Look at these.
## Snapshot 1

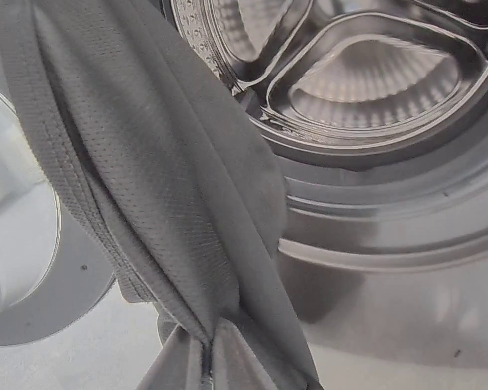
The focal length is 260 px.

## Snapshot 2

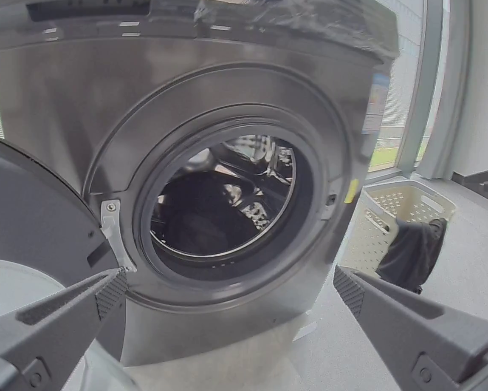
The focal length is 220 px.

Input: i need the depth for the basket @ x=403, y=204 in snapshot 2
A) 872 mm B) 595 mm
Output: A) 872 mm
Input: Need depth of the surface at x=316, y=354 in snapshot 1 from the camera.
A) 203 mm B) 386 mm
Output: B) 386 mm
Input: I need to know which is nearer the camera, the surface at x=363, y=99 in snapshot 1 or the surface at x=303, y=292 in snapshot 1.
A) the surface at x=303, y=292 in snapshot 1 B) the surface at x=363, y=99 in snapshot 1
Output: A) the surface at x=303, y=292 in snapshot 1
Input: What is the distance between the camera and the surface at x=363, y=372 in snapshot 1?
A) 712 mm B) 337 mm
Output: B) 337 mm
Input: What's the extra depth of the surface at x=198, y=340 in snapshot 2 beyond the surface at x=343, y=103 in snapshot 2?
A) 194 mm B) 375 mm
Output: A) 194 mm
